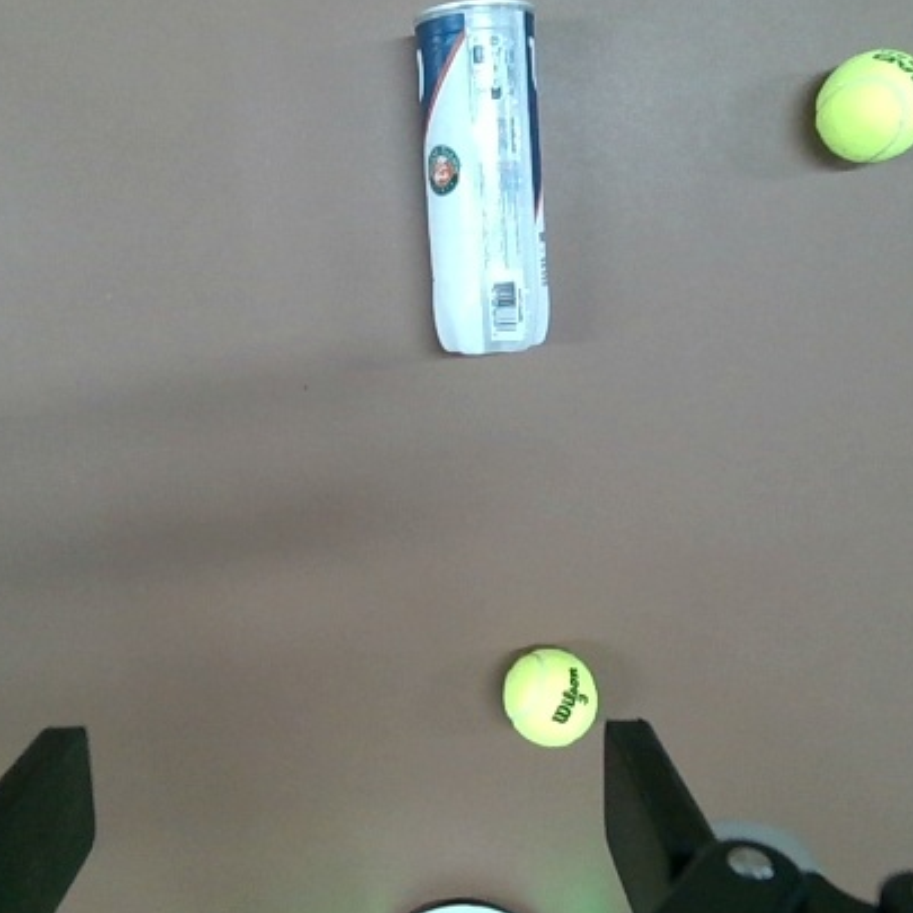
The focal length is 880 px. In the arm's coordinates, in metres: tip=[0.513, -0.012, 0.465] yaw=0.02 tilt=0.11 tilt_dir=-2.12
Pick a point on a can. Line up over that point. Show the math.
Can: pixel (474, 43)
Spot straight below the gripper: (422, 368)
Error right in the picture ≈ 0.033 m
Error up in the picture ≈ 0.202 m
Picture right, in the arm's axes = (cos(yaw), sin(yaw)) = (cos(0.02), sin(0.02)) = (1.000, 0.020)
Picture up, in the arm's axes = (-sin(yaw), cos(yaw)) = (-0.020, 1.000)
Move = error right × picture right + error up × picture up = 0.033 × (1.000, 0.020) + 0.202 × (-0.020, 1.000) = (0.029, 0.203) m
New position = tip + move = (0.513, -0.012) + (0.029, 0.203) = (0.542, 0.191) m
Length of the move = √(0.029² + 0.203²) = 0.205 m
Lined up already (within 0.02 m)? 0.205 ≥ 0.02, so no
